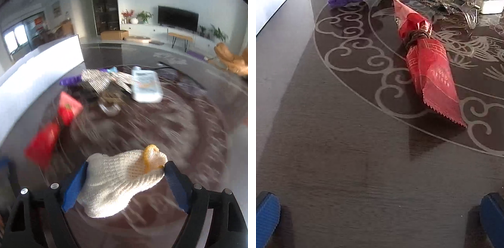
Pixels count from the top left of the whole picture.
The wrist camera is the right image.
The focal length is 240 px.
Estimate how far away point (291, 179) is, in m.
0.128
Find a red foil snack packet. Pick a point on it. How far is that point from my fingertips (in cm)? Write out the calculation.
Where the fingertips would meet: pixel (377, 188), depth ≈ 13.1 cm
Red foil snack packet: pixel (429, 62), depth ≈ 13.9 cm
Ahead = object depth - fingertip depth = 13.9 - 13.1 = 0.8 cm
Right of the fingertips ≈ 3.1 cm
Down from the fingertips ≈ -7.3 cm
Straight-line distance = √(ahead² + right² + down²) = √(0.8² + 3.1² + (-7.3)²) = 8.0 cm
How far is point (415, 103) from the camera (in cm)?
16.1
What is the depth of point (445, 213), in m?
0.115
